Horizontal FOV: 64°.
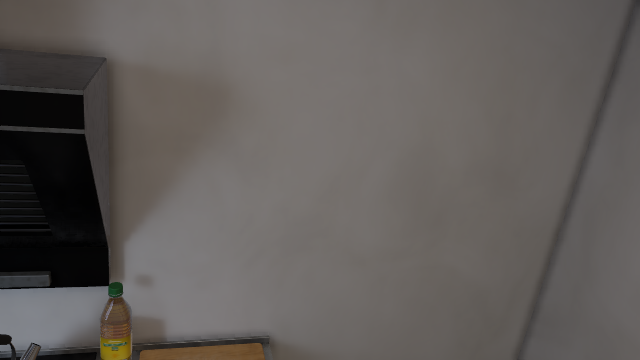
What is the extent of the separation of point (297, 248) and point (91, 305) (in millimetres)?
606

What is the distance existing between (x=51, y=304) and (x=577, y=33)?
1.69 m

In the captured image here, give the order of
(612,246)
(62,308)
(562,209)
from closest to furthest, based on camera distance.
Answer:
(62,308), (612,246), (562,209)

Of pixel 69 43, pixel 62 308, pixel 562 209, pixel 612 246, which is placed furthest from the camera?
pixel 562 209

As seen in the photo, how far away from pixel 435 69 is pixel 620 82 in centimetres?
60.3

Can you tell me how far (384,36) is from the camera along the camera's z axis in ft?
4.50

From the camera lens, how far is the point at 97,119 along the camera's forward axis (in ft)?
3.60

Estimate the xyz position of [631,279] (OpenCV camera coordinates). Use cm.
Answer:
(91.5, 29.2, 151.3)

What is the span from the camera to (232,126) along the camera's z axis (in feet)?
4.47

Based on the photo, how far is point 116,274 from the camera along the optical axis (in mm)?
1442

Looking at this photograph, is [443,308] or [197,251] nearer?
[197,251]

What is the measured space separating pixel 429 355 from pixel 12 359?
1.32m

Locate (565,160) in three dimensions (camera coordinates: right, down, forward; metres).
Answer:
(0.803, -0.064, 1.685)

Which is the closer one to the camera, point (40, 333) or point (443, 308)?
point (40, 333)

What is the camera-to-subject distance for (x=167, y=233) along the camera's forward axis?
143.3 centimetres

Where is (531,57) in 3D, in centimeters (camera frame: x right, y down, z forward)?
(61.9, -35.8, 150.8)

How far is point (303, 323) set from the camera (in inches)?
65.80

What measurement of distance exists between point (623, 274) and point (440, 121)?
717mm

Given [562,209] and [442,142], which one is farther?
[562,209]

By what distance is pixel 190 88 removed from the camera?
1.30 meters

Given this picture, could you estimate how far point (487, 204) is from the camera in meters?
1.67

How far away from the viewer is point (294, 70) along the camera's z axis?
134.7 cm

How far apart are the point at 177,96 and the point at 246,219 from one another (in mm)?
399
